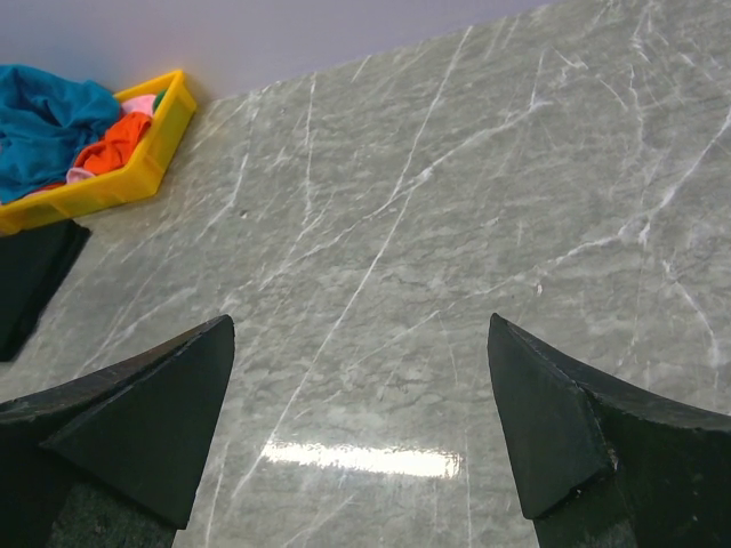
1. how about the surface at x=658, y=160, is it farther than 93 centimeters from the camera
no
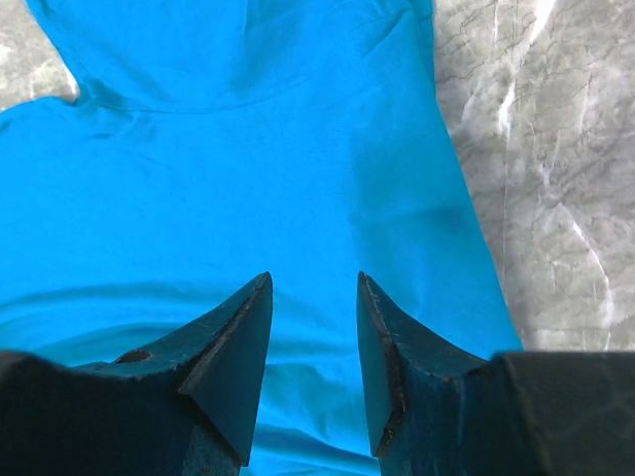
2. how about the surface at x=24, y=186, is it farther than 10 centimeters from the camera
yes
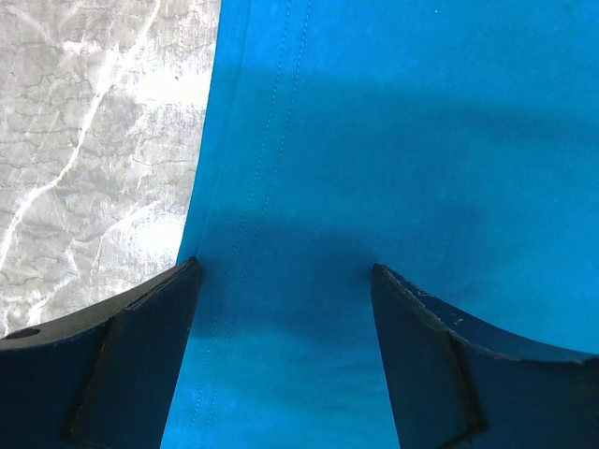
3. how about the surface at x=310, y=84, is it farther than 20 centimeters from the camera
no
